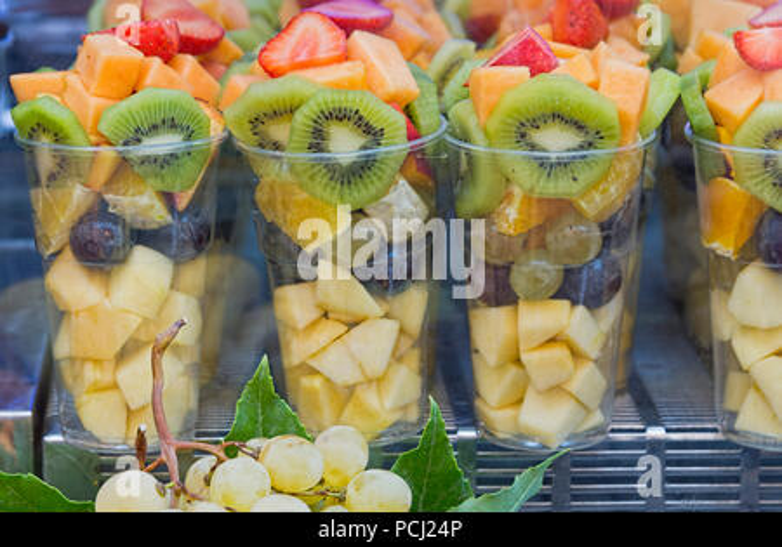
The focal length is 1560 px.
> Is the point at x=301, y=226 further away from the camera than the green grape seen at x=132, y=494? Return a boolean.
True
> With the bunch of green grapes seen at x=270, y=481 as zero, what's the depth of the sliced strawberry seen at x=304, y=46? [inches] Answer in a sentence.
That's about 6.1 inches.
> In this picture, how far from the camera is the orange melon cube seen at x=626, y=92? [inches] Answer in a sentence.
It's about 25.1 inches away.
